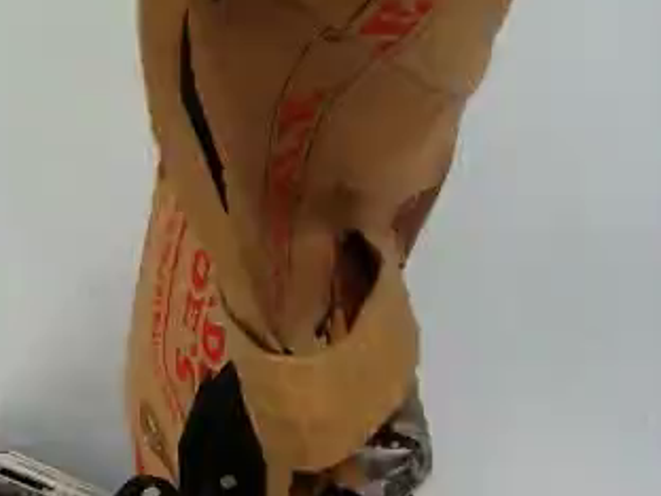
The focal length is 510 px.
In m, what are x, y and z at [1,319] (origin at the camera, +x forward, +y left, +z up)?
(0.699, 0.495, -0.106)

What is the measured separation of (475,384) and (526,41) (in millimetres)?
567

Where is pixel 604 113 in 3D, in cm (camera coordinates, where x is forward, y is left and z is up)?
(92.9, -44.9, 22.1)

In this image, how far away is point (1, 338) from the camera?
699mm

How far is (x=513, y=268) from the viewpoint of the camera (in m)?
0.89

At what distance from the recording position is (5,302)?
70.1 cm

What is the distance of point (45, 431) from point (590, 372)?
90.5 cm

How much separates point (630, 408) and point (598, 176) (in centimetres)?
40.6

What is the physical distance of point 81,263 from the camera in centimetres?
72.6

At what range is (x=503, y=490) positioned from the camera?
88.6 centimetres

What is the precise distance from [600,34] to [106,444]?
1040 mm

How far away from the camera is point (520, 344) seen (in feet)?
2.93

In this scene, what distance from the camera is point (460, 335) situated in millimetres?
867

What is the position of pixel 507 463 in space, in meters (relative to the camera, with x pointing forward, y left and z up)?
(0.887, -0.297, -0.369)

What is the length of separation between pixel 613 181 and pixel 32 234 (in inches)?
37.21

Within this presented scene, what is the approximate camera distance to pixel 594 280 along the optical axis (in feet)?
3.04

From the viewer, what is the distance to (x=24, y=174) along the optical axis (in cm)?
70.8

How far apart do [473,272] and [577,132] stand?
0.29 meters
